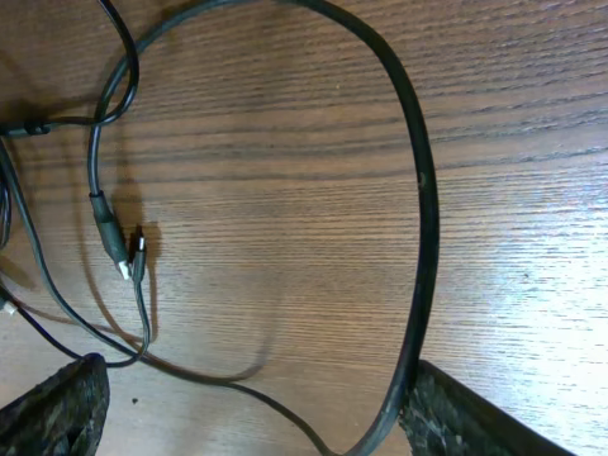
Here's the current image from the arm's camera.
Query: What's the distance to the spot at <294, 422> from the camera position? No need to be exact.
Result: 246 mm
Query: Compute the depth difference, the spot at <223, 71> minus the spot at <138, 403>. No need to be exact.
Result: -120 mm
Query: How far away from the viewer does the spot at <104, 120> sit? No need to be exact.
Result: 168 mm
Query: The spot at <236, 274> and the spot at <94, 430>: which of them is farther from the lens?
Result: the spot at <236, 274>
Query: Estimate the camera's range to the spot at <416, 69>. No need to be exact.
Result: 141 mm
